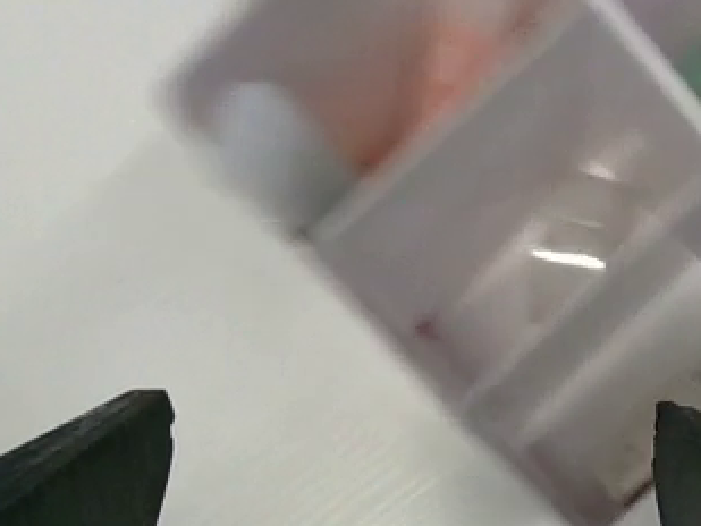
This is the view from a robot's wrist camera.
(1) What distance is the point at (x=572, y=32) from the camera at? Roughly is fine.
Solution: ~22 cm
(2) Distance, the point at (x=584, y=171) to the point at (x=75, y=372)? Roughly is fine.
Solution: ~21 cm
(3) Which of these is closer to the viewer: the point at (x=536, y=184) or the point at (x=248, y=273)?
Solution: the point at (x=536, y=184)
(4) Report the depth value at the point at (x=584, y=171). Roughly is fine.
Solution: ~31 cm
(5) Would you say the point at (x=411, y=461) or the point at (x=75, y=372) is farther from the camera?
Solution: the point at (x=75, y=372)
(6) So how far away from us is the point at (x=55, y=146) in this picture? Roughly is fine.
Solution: ~39 cm
